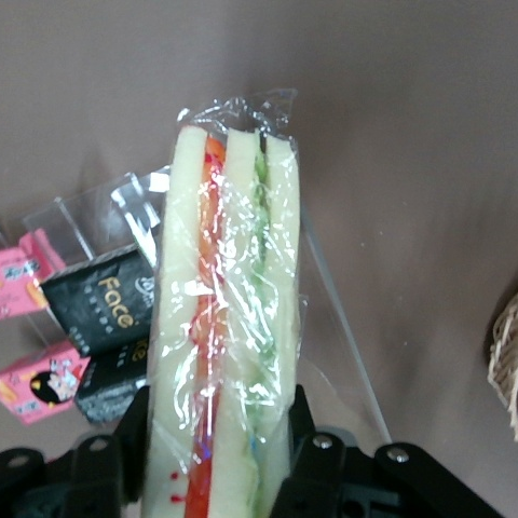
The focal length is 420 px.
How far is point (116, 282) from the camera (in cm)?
23.5
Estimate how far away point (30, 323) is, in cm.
38.3
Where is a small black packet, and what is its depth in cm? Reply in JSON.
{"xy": [100, 299], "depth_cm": 23.8}
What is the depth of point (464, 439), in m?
0.435
